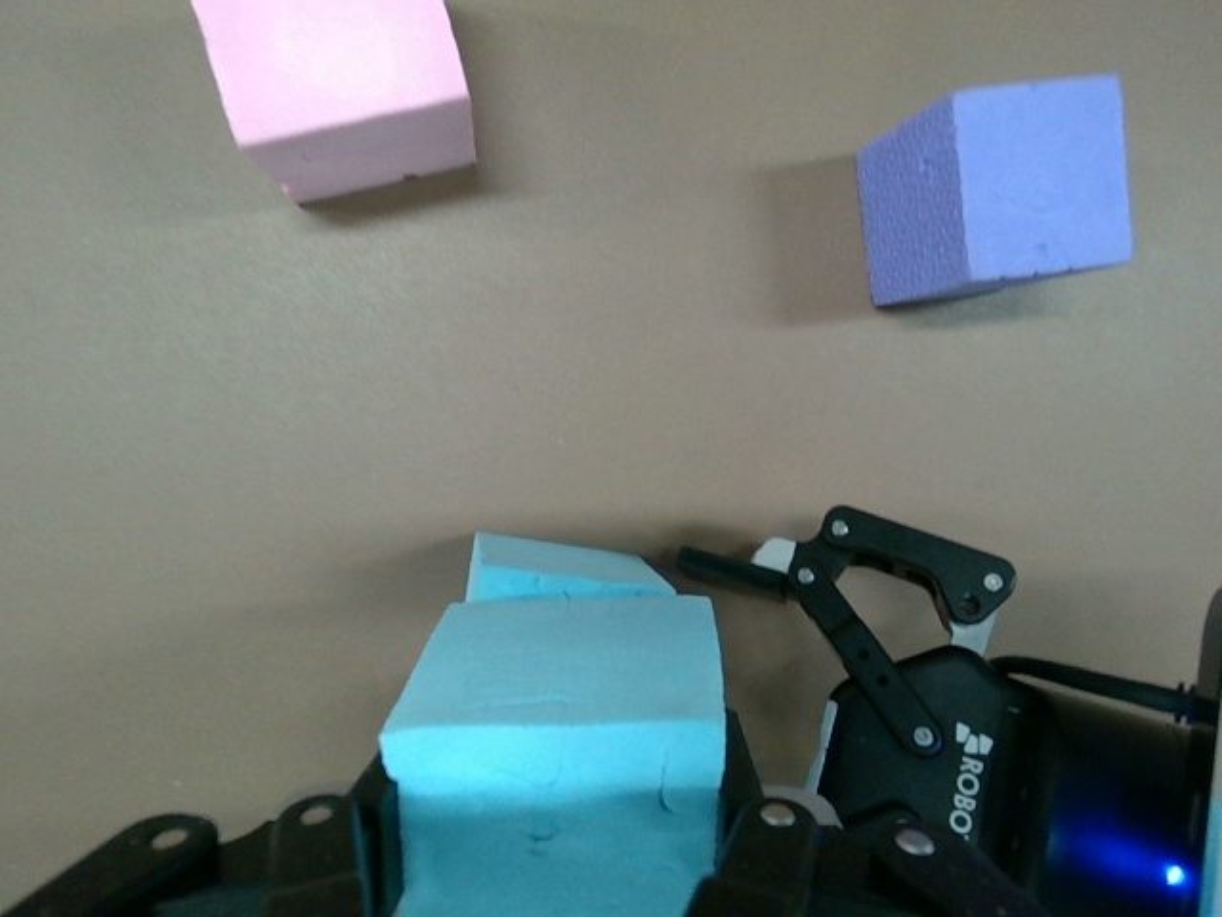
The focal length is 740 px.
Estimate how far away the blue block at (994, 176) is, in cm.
21.6
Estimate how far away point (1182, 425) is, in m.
0.31
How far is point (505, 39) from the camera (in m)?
0.25
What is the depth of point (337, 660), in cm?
26.1
